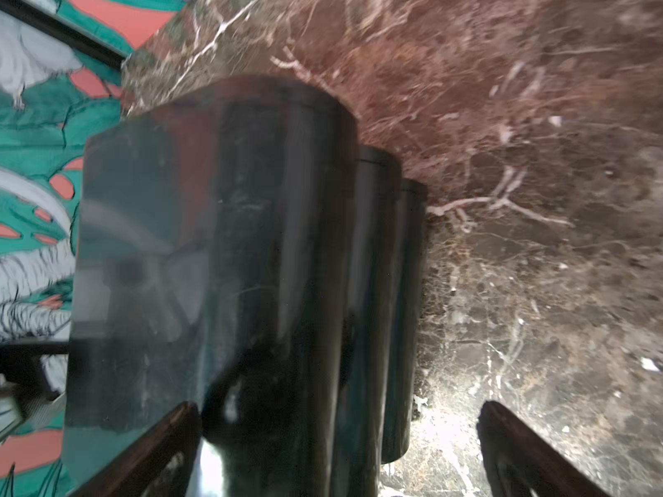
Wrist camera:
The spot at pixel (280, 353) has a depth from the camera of 9.1 centimeters.
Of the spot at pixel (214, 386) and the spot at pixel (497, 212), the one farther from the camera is the spot at pixel (497, 212).
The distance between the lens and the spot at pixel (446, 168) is 23.6 centimeters.
